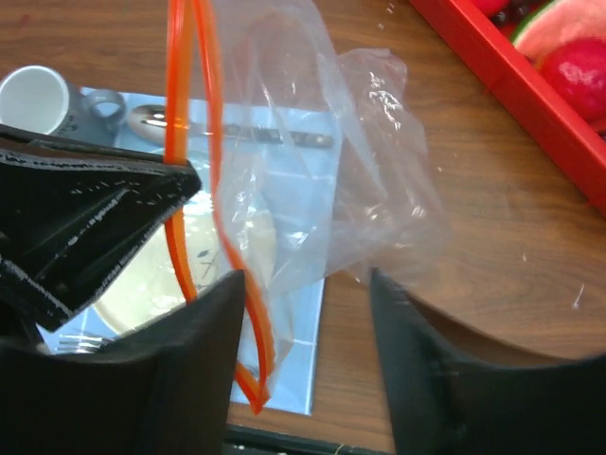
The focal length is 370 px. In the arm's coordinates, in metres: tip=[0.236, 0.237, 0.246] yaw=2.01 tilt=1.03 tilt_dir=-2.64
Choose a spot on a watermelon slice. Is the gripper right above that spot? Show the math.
Watermelon slice: pixel (562, 21)
Going straight down, the gripper lands at: (334, 285)
Error right in the image ≈ 0.217 m
Error up in the image ≈ 0.241 m
Image right, in the arm's axes = (cos(yaw), sin(yaw)) = (cos(2.01), sin(2.01)) = (-0.425, 0.905)
Image up, in the arm's axes = (-sin(yaw), cos(yaw)) = (-0.905, -0.425)
Move = error right × image right + error up × image up = 0.217 × (-0.425, 0.905) + 0.241 × (-0.905, -0.425) = (-0.310, 0.094) m
Target = tip + move = (0.236, 0.237) + (-0.310, 0.094) = (-0.074, 0.331) m
Distance to move = √((-0.310)² + 0.094²) = 0.324 m
Lined up (within 0.02 m)? 0.324 ≥ 0.02, so no
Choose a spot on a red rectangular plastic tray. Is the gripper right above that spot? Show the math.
Red rectangular plastic tray: pixel (550, 120)
Going straight down, the gripper lands at: (334, 285)
Error right in the image ≈ 0.184 m
Error up in the image ≈ 0.133 m
Image right, in the arm's axes = (cos(yaw), sin(yaw)) = (cos(2.01), sin(2.01)) = (-0.425, 0.905)
Image up, in the arm's axes = (-sin(yaw), cos(yaw)) = (-0.905, -0.425)
Move = error right × image right + error up × image up = 0.184 × (-0.425, 0.905) + 0.133 × (-0.905, -0.425) = (-0.199, 0.110) m
Target = tip + move = (0.236, 0.237) + (-0.199, 0.110) = (0.037, 0.347) m
Distance to move = √((-0.199)² + 0.110²) = 0.227 m
Lined up (within 0.02 m)? 0.227 ≥ 0.02, so no
